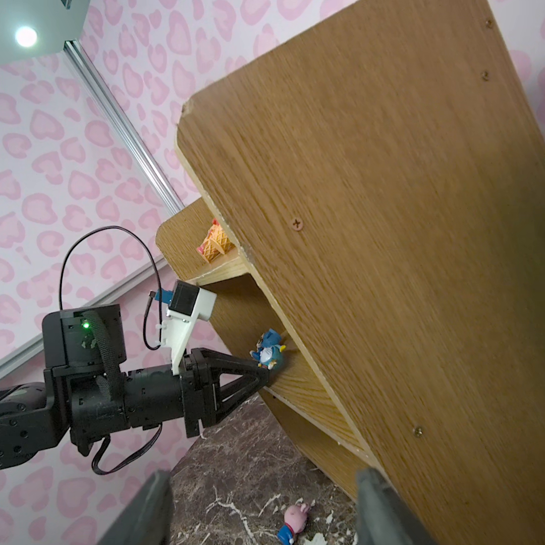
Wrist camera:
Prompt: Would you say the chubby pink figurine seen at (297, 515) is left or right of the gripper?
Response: For the chubby pink figurine seen at (297, 515), it's right.

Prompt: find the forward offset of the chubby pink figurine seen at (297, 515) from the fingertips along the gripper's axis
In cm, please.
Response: About 20.1 centimetres.

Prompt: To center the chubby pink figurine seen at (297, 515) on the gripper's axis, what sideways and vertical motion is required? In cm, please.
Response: The sideways and vertical offset from the gripper's axis to the chubby pink figurine seen at (297, 515) is 4.2 centimetres to the right and 32.9 centimetres down.

